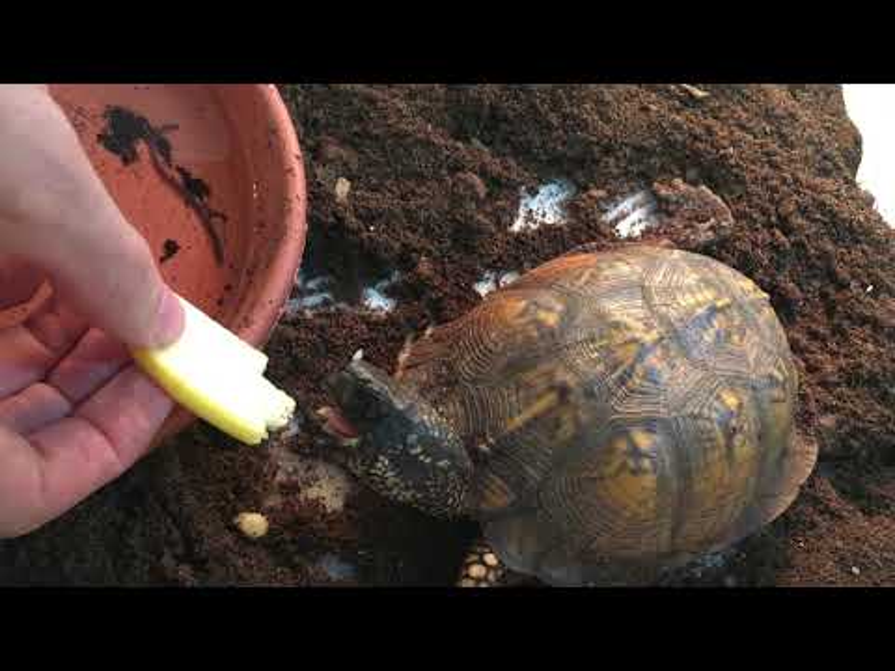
More than 8 centimeters wide: is that true of the turtle shell at (x=621, y=410)?

yep

Tell me how wide the apple slice at (x=219, y=379) is.

2.4 centimeters

I'm trying to figure out if the apple slice at (x=219, y=379) or the terracotta pot at (x=234, y=181) is closer to the camera. Which?

the apple slice

